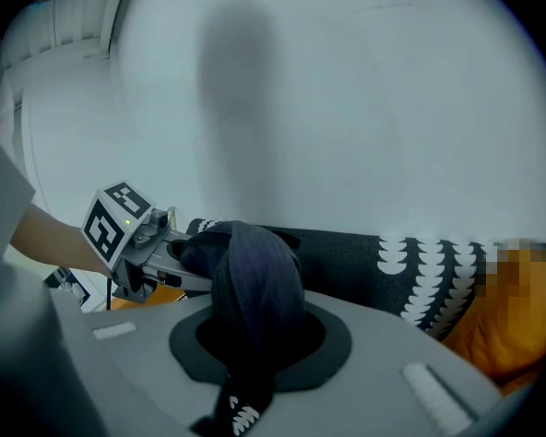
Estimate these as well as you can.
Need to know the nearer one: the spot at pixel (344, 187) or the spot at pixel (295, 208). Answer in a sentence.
In the depth comparison of the spot at pixel (344, 187) and the spot at pixel (295, 208), the closer one is the spot at pixel (344, 187).
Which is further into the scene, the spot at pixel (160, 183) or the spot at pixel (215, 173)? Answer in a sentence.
Of the two, the spot at pixel (160, 183) and the spot at pixel (215, 173), the farther is the spot at pixel (160, 183).
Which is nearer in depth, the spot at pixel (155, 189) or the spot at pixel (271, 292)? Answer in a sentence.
Comparing the spot at pixel (155, 189) with the spot at pixel (271, 292), the nearer to the camera is the spot at pixel (271, 292).
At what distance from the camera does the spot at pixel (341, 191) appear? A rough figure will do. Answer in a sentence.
The depth of the spot at pixel (341, 191) is 26 cm.
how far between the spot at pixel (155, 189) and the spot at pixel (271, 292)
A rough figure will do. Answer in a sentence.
The straight-line distance between the spot at pixel (155, 189) and the spot at pixel (271, 292) is 98 cm.
